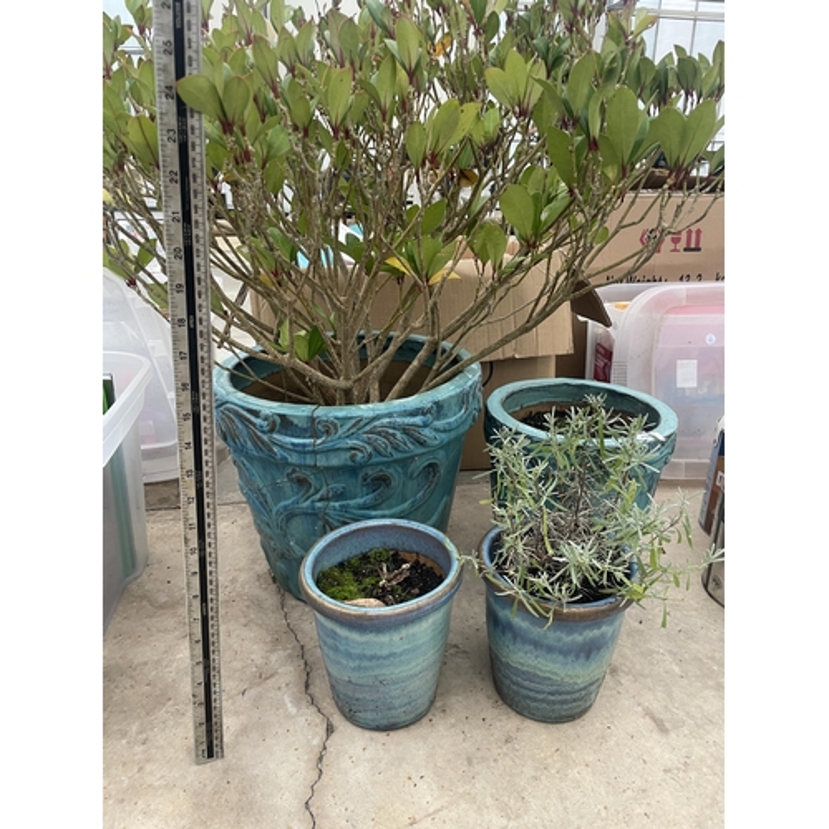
### Determine the length of the planter rim seen at <352, 408>.
32 cm

### Can you estimate how wide the silver-green foliage actually is?
27 cm

### Between the teal glazed pot seen at <344, 460> and the clear plastic storage box seen at <123, 478>, what's the distance?
31 cm

